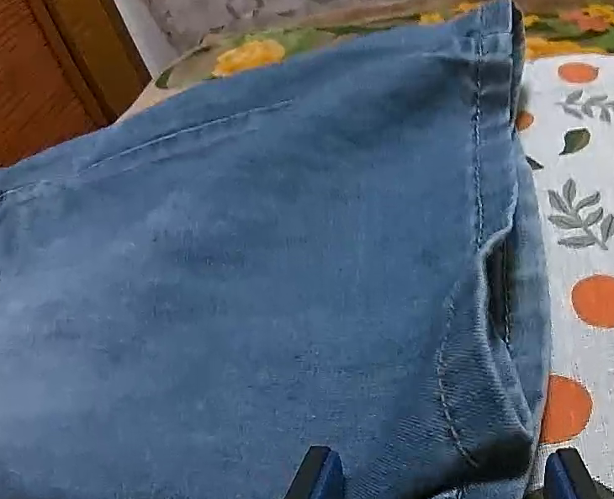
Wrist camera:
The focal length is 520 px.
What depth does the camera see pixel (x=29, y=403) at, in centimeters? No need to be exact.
17 cm.

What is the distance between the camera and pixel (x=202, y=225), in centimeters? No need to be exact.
19 cm.

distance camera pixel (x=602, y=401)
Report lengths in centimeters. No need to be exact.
11 cm.

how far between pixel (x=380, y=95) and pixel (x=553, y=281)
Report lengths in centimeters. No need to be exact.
9 cm.

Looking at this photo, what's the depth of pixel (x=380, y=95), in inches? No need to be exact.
8 in.

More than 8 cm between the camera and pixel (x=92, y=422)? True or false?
True.

